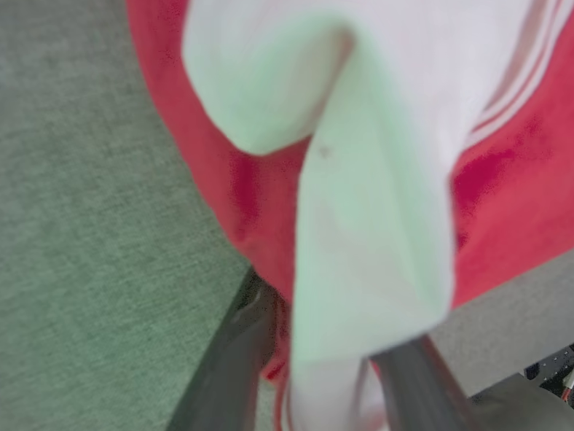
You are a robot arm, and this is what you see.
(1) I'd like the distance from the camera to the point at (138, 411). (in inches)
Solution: 4.6
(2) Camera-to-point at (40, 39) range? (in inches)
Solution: 3.4
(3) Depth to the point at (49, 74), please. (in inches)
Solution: 3.5
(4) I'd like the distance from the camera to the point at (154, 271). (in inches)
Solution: 4.1
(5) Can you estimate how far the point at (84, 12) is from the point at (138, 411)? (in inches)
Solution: 4.5
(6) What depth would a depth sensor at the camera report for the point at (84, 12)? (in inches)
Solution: 3.4
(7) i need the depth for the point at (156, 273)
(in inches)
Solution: 4.1
